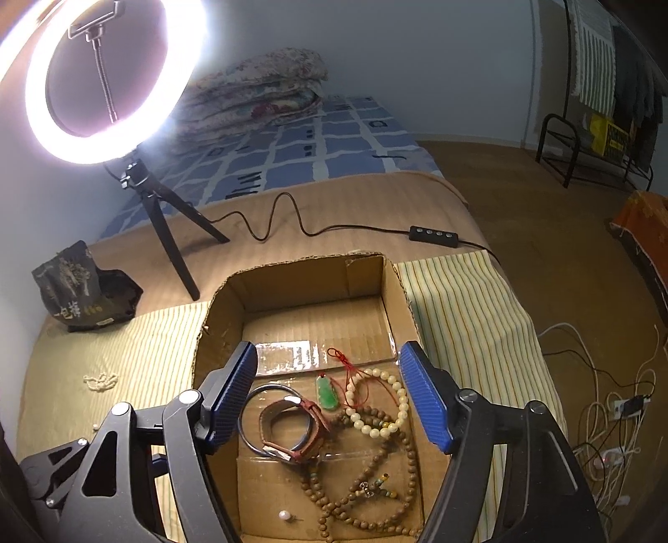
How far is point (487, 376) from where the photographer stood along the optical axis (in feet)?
0.646

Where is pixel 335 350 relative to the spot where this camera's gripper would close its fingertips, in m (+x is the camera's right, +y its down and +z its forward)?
(0.005, 0.031, 0.106)

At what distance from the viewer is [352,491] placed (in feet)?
0.485

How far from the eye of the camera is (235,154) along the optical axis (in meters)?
0.726

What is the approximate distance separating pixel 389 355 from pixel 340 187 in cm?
32.9

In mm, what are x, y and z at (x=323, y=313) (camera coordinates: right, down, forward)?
(-6, 37, 268)

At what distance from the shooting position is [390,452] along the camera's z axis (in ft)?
0.551

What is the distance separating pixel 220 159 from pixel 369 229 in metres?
0.630

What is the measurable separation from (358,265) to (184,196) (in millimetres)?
561

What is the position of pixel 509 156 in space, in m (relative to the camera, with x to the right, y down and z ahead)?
(1.152, -0.778, 1.206)

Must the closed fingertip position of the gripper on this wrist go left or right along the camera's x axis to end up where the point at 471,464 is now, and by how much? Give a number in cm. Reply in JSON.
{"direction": "right", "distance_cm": 3.5}

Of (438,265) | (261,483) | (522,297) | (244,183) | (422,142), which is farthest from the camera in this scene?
(422,142)

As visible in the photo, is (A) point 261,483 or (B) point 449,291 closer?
(A) point 261,483

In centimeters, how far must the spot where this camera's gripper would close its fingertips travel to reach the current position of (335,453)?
11.8

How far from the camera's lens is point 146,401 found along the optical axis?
0.734 feet

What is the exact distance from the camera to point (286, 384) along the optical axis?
0.735 ft

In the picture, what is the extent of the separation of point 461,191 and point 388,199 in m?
0.812

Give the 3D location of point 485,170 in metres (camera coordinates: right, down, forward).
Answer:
(0.840, -0.573, 1.103)

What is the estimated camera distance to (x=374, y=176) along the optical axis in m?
0.464

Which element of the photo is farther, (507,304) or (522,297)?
(522,297)

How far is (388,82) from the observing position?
1127 mm

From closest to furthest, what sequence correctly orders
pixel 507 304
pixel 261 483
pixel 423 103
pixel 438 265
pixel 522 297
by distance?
pixel 261 483
pixel 507 304
pixel 438 265
pixel 522 297
pixel 423 103

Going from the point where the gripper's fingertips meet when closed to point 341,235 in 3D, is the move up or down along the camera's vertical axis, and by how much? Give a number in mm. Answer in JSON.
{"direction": "up", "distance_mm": 97}

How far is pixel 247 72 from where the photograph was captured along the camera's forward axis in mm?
691

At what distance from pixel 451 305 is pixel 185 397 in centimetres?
25.6

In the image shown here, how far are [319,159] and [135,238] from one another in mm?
490

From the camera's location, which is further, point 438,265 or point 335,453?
point 438,265
